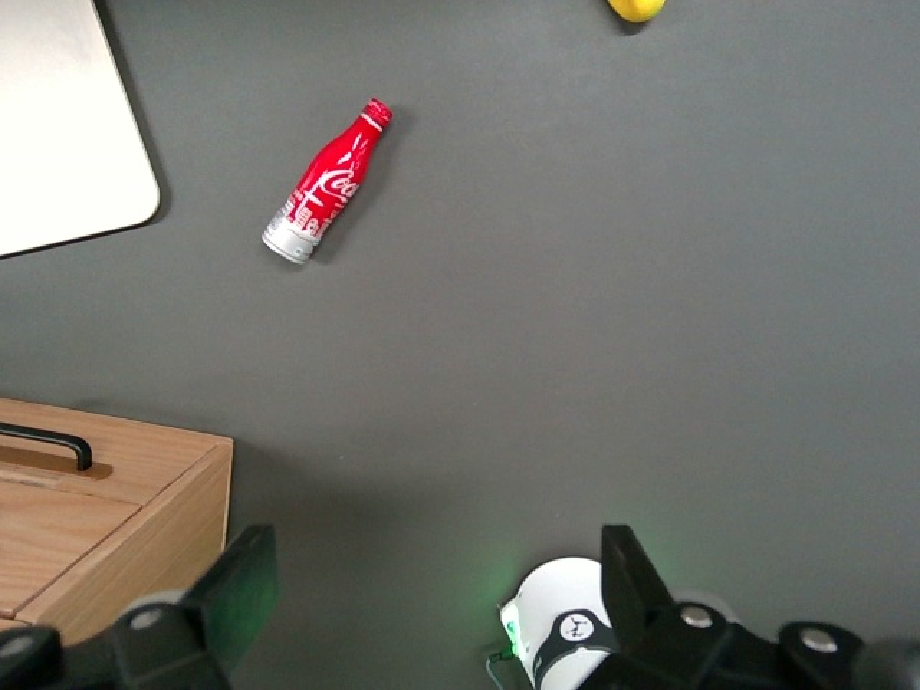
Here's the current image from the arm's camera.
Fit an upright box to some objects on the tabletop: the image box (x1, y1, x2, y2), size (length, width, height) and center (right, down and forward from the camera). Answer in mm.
red Coca-Cola bottle: [263, 99, 392, 263]; [183, 51, 54]; [-131, -173, 586] mm

